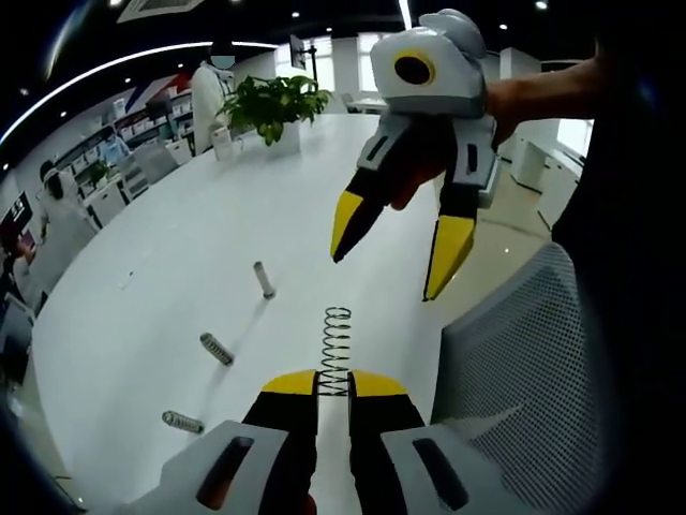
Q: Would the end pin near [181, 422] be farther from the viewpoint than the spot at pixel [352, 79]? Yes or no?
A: no
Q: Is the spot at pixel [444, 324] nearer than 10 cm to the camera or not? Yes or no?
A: no
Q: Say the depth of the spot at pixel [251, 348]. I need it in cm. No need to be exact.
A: Approximately 24 cm.
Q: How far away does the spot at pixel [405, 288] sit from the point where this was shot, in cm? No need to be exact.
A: Roughly 30 cm from the viewpoint.
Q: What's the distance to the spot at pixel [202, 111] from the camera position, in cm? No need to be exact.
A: Close to 97 cm.
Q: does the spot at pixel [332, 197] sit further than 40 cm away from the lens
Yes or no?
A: yes
